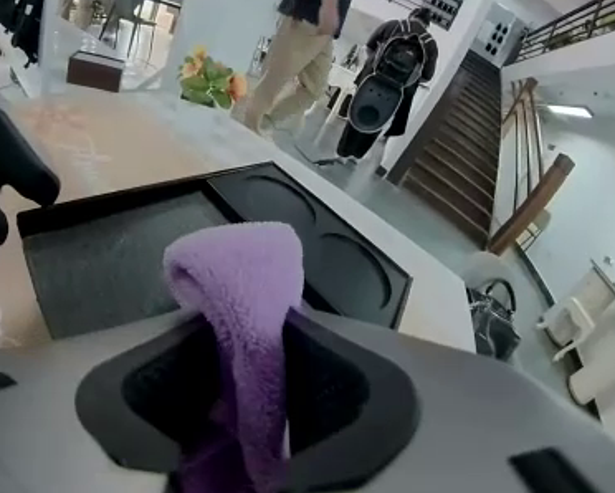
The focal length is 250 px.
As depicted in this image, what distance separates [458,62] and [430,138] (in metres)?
0.75

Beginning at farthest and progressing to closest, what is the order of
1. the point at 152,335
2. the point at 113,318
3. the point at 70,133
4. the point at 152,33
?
the point at 152,33 → the point at 70,133 → the point at 113,318 → the point at 152,335

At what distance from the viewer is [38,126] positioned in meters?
0.19

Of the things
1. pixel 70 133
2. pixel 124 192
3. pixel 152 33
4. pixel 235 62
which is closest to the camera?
pixel 124 192

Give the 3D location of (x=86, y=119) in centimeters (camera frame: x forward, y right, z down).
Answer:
(25.6, -33.8, -18.2)

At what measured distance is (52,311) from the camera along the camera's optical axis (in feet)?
0.29

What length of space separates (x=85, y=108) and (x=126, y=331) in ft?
1.44

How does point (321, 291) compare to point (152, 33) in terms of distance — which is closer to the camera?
point (321, 291)

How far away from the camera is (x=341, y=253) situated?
22.9cm

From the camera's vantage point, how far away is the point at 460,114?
9.833 ft

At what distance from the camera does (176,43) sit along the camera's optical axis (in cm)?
59.3

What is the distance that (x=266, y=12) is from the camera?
646mm

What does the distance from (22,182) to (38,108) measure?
0.31m

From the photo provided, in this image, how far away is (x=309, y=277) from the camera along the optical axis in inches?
7.45

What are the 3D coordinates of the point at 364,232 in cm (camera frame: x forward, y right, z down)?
(44.5, 10.0, -2.3)

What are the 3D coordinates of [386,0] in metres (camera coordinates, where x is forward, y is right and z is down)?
(3.558, 1.903, -4.754)

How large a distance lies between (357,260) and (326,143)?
8.359 ft

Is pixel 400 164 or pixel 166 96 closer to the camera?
pixel 166 96

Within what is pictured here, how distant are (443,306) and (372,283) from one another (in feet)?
0.89

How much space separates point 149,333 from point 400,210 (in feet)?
7.43

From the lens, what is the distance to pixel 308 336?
9.0 cm

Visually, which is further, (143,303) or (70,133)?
(70,133)

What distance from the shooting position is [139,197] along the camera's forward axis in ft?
0.50
